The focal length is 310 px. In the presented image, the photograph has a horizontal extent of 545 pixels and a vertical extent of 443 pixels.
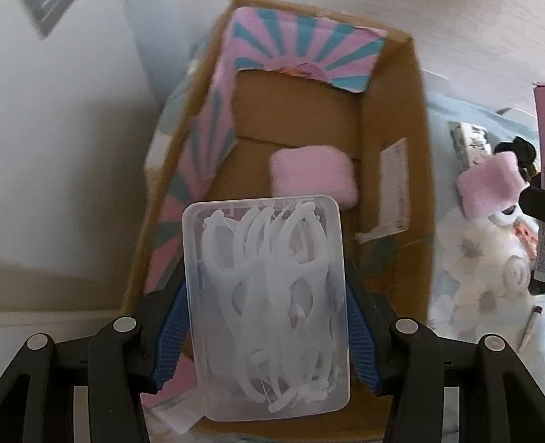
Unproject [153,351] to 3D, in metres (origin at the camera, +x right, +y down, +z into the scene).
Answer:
(-0.031, 0.035, 0.073)

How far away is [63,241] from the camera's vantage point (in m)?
0.20

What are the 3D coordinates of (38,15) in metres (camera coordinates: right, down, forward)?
(-0.132, -0.113, 0.107)

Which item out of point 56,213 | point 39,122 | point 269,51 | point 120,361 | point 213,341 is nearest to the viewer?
point 120,361

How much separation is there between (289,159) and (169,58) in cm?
18.6

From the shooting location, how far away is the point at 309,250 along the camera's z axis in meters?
0.11

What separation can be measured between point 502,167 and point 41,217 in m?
0.42

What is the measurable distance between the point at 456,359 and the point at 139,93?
1.028 ft

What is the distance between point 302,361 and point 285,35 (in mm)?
277

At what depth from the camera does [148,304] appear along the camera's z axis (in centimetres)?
9.0

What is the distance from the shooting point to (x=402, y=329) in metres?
0.08

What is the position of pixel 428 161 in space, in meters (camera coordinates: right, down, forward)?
(0.112, -0.041, 0.202)

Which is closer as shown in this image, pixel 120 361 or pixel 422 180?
pixel 120 361

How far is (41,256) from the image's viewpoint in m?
0.17

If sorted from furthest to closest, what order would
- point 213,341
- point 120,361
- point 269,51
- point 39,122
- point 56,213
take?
1. point 269,51
2. point 56,213
3. point 39,122
4. point 213,341
5. point 120,361

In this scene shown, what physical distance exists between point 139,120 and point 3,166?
0.18 meters

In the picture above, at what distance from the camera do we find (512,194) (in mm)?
261

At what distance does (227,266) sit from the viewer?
112mm

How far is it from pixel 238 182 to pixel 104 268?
157 millimetres

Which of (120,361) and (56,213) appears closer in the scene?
(120,361)

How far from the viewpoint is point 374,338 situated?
0.08 meters

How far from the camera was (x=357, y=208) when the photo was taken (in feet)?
0.91

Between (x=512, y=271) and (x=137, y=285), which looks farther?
(x=512, y=271)
